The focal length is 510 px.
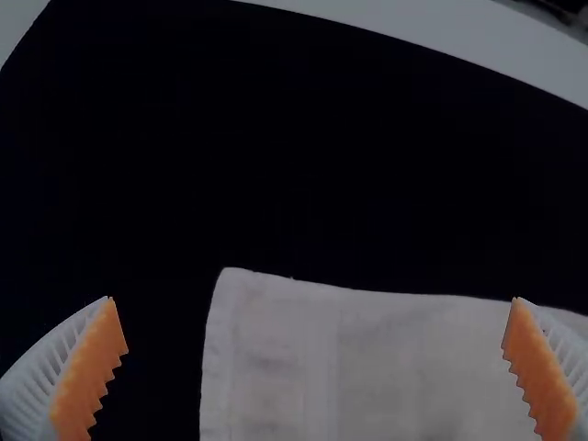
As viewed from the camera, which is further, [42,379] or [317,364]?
[317,364]

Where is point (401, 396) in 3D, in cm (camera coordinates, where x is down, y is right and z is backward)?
(11.7, 5.6, -33.6)

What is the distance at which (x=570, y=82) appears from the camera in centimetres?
70.2

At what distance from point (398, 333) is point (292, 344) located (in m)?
0.08

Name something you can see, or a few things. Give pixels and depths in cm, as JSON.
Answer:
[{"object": "towel", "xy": [367, 368], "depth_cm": 34.1}]

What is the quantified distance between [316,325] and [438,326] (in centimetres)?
9.8

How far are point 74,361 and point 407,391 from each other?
282 millimetres

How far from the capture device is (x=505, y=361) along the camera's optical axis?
0.38 meters

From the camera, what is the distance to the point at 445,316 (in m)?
0.38

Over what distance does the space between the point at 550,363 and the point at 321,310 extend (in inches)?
10.35

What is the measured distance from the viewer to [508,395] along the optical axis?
35.9 centimetres

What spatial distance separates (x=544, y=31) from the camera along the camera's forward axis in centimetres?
79.1

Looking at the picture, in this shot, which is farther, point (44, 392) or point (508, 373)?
point (508, 373)

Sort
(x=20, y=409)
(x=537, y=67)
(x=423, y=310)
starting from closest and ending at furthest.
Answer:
(x=20, y=409) → (x=423, y=310) → (x=537, y=67)

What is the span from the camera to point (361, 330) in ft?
1.17

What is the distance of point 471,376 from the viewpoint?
36.0 centimetres

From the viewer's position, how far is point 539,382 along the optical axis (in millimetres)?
104

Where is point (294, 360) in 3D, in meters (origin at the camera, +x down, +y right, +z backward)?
(0.088, -0.018, -0.330)
